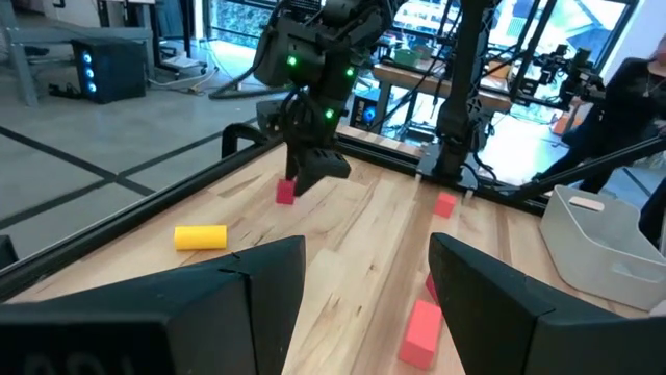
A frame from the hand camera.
- What's the distance from my viewpoint to the spot at pixel (413, 63) (centimeters)?
- 211 cm
- how far between the spot at pixel (161, 92) and the spot at pixel (46, 32)
Answer in centimeters.
- 95 cm
- i need the depth for the spot at pixel (161, 92)
Answer in centimeters.
- 334 cm
- Along the viewing direction, how far away is the spot at pixel (83, 206) (centimeters)?
- 170 cm
- I need the actual distance from the spot at pixel (118, 167) to the spot at pixel (83, 206), not the on-screen one. Answer in centimeters.
- 43 cm
- Which one's nearer, the spot at pixel (41, 73) or the spot at pixel (118, 167)?
- The spot at pixel (118, 167)
- Straight-line distance, the spot at pixel (41, 73) to the spot at pixel (81, 47) (centimeters)?
- 59 cm
